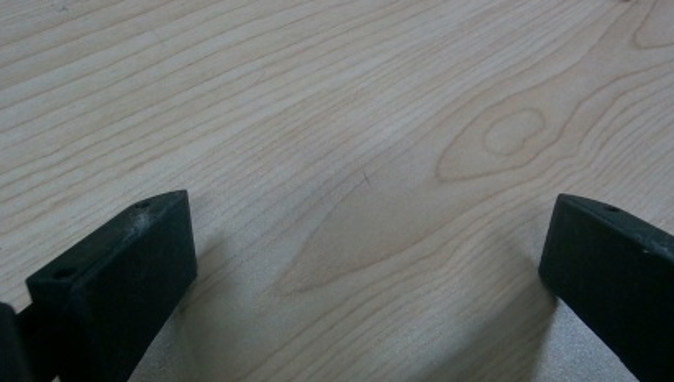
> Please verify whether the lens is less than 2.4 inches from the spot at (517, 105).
no
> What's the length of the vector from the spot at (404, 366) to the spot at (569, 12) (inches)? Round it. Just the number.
6
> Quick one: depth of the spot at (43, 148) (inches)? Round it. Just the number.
4
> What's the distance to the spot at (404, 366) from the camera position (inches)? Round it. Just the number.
3
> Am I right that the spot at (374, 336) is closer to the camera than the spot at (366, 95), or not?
yes
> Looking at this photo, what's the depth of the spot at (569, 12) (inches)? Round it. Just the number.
6
